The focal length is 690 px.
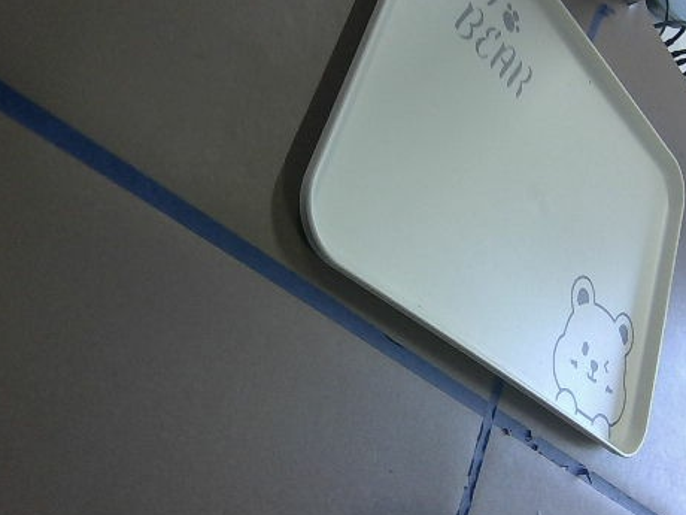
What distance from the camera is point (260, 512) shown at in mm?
313

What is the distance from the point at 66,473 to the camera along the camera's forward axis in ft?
0.845

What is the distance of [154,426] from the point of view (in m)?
0.281

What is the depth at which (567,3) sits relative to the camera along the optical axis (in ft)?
1.668

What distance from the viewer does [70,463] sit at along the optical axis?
259 millimetres

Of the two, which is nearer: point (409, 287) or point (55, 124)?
point (55, 124)

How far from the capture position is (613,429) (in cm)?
52.6

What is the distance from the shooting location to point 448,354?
0.404m

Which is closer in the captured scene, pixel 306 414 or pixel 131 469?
pixel 131 469

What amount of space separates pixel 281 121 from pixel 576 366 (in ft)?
0.972

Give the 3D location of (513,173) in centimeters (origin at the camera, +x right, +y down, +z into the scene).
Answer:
(11.3, -5.5, 45.3)

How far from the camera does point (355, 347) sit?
35.5cm

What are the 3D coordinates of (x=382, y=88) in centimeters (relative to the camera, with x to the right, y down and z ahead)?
(2.1, -9.1, 37.1)

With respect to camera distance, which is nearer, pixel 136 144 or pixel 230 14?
pixel 136 144

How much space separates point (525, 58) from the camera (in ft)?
1.535

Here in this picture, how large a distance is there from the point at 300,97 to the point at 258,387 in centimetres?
13.8

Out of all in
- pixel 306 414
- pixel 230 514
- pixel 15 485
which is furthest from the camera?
pixel 306 414

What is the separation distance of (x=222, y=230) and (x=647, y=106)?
451 mm

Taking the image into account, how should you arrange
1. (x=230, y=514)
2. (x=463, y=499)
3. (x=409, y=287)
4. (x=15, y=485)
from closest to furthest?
(x=15, y=485), (x=230, y=514), (x=409, y=287), (x=463, y=499)

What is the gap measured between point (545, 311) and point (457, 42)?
189 mm

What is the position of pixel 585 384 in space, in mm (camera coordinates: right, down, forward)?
(176, 92, 503)

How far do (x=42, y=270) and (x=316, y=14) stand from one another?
182 mm

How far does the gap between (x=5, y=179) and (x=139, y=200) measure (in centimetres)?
5.0
